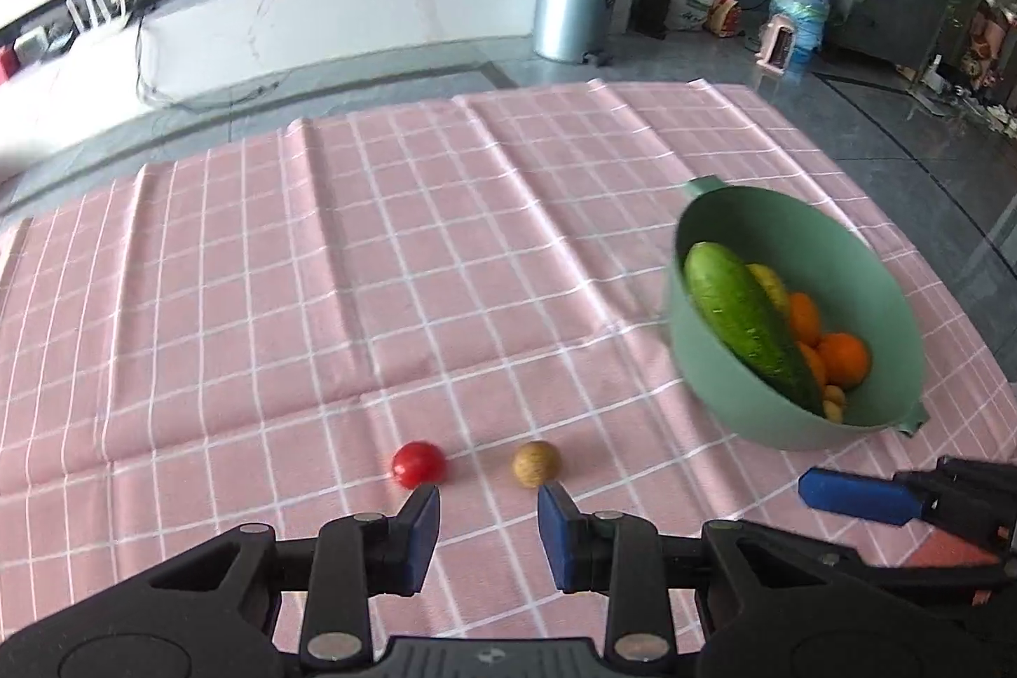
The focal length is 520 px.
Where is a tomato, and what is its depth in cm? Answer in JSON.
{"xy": [418, 463], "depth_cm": 26.2}
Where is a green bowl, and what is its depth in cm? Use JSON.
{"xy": [781, 232], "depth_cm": 34.0}
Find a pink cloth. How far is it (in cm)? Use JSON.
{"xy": [220, 340], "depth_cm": 31.8}
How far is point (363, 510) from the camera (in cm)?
26.7
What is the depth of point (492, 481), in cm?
28.1
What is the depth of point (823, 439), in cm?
24.1
